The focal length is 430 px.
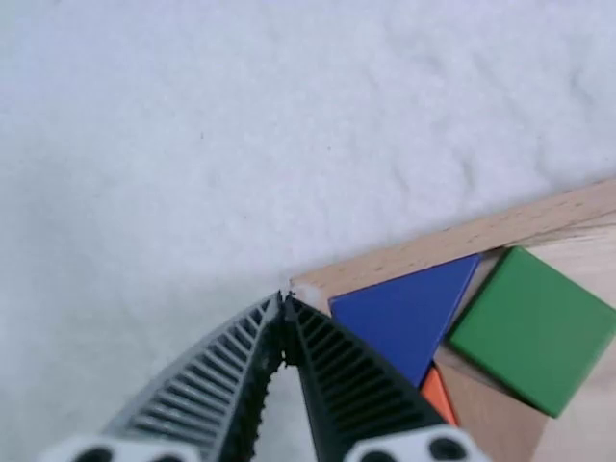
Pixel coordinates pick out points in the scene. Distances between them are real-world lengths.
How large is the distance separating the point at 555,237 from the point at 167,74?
143mm

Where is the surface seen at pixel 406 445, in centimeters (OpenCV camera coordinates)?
(1.7, 3.5, 7.3)

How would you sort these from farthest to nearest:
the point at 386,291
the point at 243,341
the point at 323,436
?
the point at 386,291, the point at 243,341, the point at 323,436

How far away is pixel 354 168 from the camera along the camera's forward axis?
0.147 meters

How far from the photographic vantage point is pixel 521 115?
0.470 feet

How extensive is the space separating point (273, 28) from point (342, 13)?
0.025 metres

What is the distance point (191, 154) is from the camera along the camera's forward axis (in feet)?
0.505

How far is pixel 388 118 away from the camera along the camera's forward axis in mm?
148

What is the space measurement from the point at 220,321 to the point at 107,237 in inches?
1.99

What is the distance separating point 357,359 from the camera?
0.098 metres

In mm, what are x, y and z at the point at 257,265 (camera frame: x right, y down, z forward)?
(-17, 11, 145)

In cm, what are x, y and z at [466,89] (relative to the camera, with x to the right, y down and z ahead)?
(5.3, -4.8, 14.7)

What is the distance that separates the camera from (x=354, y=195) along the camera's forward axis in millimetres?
145

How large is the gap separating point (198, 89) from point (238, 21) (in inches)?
1.16

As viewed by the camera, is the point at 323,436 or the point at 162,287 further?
the point at 162,287

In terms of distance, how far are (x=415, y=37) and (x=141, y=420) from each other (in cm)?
14.2

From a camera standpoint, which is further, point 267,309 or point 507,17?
point 507,17

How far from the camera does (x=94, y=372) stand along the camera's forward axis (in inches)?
5.71

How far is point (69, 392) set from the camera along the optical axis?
0.145 meters

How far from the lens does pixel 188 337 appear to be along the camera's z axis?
0.471 feet

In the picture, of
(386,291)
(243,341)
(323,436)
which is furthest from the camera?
(386,291)

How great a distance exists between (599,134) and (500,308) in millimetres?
67
